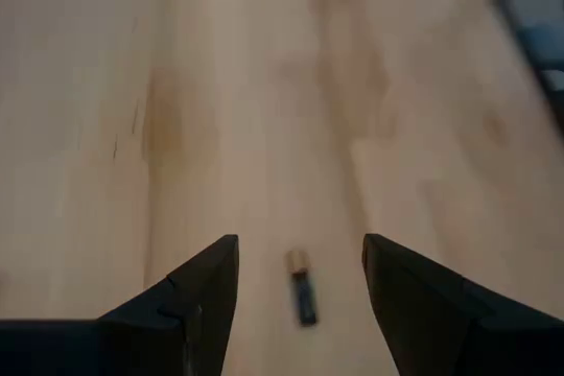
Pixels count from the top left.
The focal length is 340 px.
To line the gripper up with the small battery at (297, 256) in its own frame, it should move 7 mm to the right and 49 mm down.
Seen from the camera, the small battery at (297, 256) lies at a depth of 200 mm.
